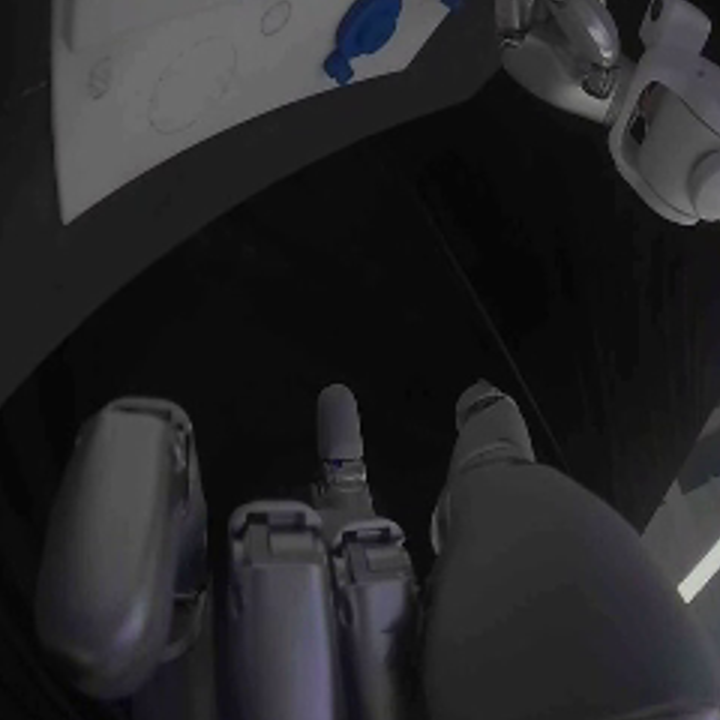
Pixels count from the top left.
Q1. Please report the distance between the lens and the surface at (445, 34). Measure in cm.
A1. About 40.7 cm.

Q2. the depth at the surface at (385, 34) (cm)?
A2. About 28.8 cm.

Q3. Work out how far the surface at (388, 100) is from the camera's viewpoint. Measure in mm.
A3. About 468 mm.

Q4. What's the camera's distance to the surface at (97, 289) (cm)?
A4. About 29.0 cm.

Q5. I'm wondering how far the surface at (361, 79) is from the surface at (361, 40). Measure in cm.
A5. About 8.5 cm.

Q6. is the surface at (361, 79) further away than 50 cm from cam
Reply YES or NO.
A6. NO.

